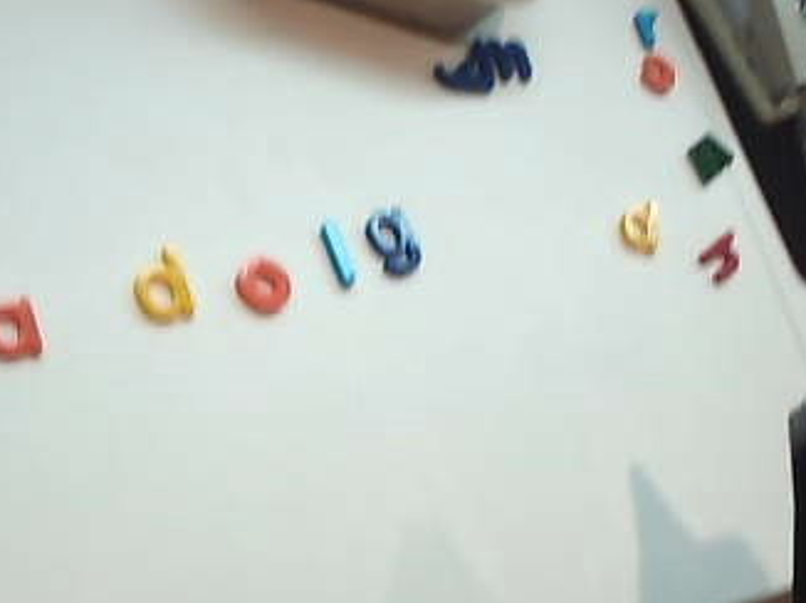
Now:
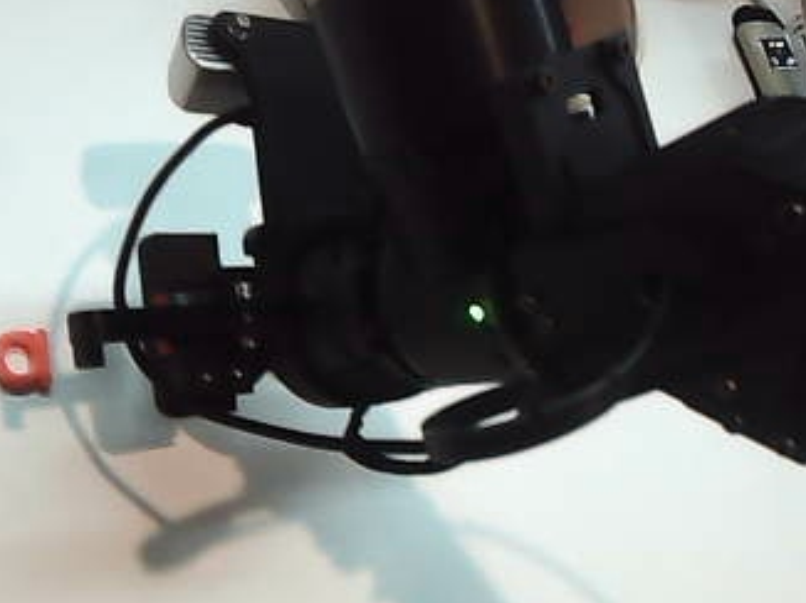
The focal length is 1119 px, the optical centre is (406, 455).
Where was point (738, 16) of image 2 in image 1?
out of view
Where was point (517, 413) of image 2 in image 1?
moved
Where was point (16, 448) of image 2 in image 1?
[18, 414]
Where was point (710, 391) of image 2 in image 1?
moved
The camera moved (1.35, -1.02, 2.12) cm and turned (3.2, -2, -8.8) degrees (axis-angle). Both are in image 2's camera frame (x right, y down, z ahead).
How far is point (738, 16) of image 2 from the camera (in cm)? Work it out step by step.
Match in image 1: out of view, so can't triangulate
Depth: about 71.3 cm
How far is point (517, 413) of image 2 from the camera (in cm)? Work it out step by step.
Match in image 1: it moved, so can't triangulate
Depth: about 28.0 cm
